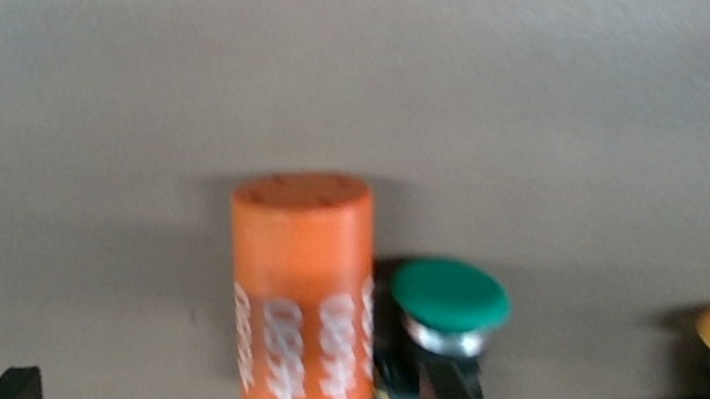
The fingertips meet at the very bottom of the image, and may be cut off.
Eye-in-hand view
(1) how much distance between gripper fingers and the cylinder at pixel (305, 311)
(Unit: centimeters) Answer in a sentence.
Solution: The distance separating the cylinder at pixel (305, 311) from the fingertips is 4.0 cm.
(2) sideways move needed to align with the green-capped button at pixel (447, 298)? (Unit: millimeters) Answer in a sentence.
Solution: Measured sideways from the fingers, the position of the green-capped button at pixel (447, 298) is 66 mm right.
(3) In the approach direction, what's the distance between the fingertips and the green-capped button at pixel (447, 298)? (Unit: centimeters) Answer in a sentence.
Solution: The along-axis distance from the fingertips to the green-capped button at pixel (447, 298) works out to 5.0 cm.
